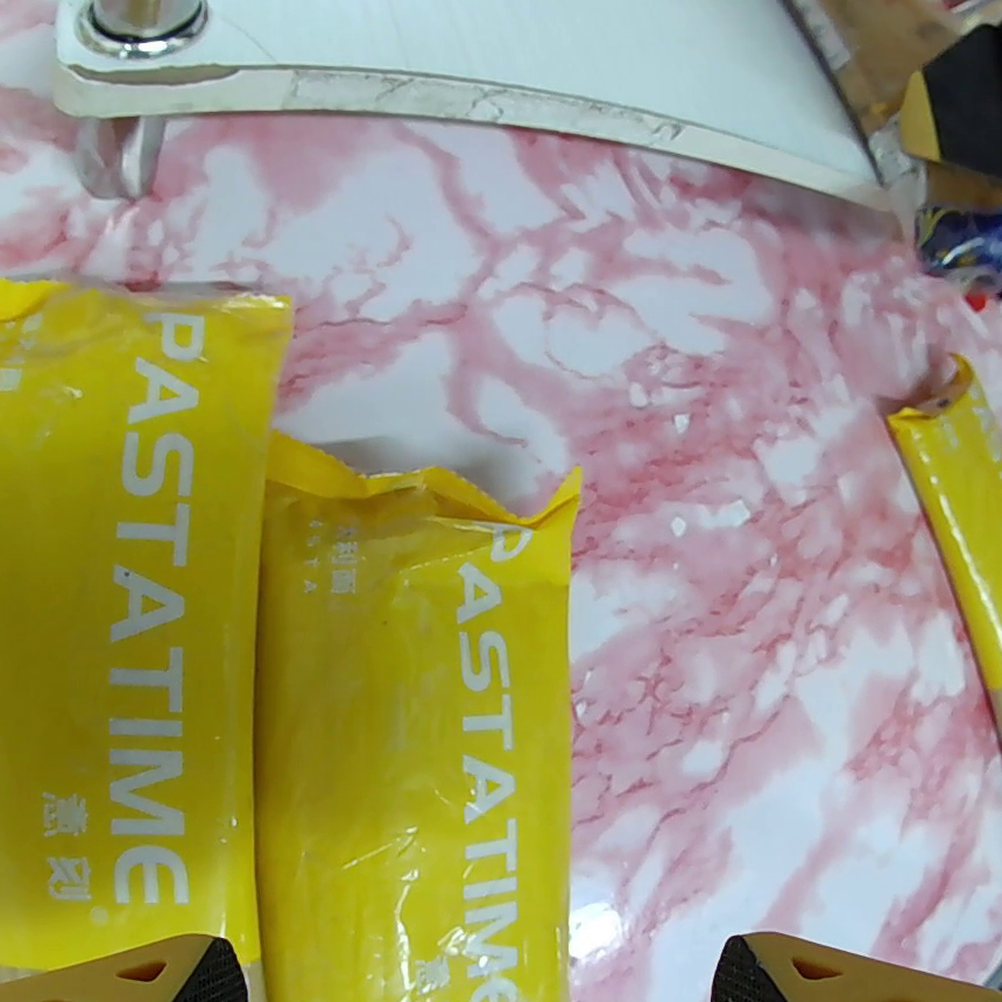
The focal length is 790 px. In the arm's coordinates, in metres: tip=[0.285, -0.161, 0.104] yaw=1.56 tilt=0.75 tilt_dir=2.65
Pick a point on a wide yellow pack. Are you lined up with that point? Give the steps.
Wide yellow pack: pixel (416, 605)
Going straight down, the gripper lands at: (289, 859)
Offset right in the picture: about 0.025 m
Offset up in the picture: about 0.056 m
Picture right, in the arm's axes = (cos(yaw), sin(yaw)) = (cos(1.56), sin(1.56)) = (0.011, 1.000)
Picture up, in the arm's axes = (-sin(yaw), cos(yaw)) = (-1.000, 0.011)
Move = offset right * picture right + offset up * picture up = 0.025 * (0.011, 1.000) + 0.056 * (-1.000, 0.011) = (-0.056, 0.026) m
Target = tip + move = (0.285, -0.161) + (-0.056, 0.026) = (0.229, -0.135) m
Distance to move = sqrt((-0.056)^2 + 0.026^2) = 0.062 m
Lined up (within 0.02 m)? 0.062 >= 0.02, so no
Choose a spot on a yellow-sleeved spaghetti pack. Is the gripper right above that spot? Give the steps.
Yellow-sleeved spaghetti pack: pixel (948, 438)
Going straight down, the gripper lands at: (289, 859)
Offset right in the picture: about 0.288 m
Offset up in the picture: about 0.152 m
Picture right, in the arm's axes = (cos(yaw), sin(yaw)) = (cos(1.56), sin(1.56)) = (0.011, 1.000)
Picture up, in the arm's axes = (-sin(yaw), cos(yaw)) = (-1.000, 0.011)
Move = offset right * picture right + offset up * picture up = 0.288 * (0.011, 1.000) + 0.152 * (-1.000, 0.011) = (-0.149, 0.290) m
Target = tip + move = (0.285, -0.161) + (-0.149, 0.290) = (0.136, 0.129) m
Distance to move = sqrt((-0.149)^2 + 0.290^2) = 0.326 m
Lined up (within 0.02 m)? 0.326 >= 0.02, so no
